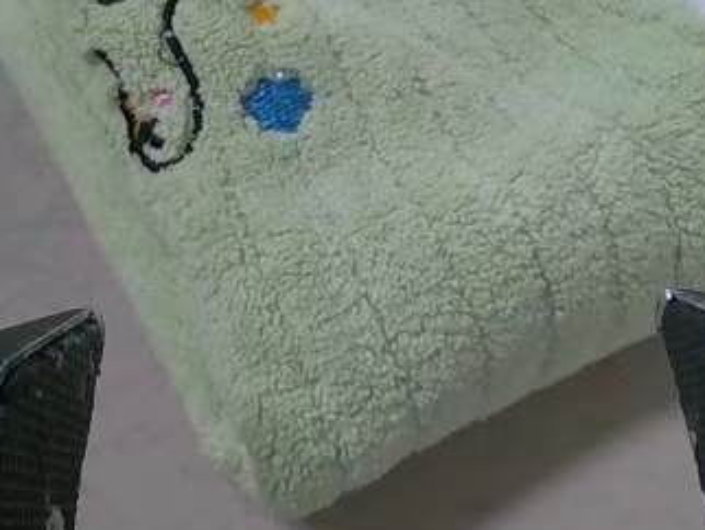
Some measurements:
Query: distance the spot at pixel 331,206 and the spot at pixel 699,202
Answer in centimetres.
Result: 6.0
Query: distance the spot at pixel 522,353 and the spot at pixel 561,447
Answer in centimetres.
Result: 3.2
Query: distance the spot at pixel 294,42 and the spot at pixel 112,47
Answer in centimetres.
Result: 3.1
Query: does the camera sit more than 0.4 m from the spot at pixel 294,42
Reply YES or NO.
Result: NO
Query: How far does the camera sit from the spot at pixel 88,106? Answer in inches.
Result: 5.7
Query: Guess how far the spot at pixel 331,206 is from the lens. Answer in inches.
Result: 5.3
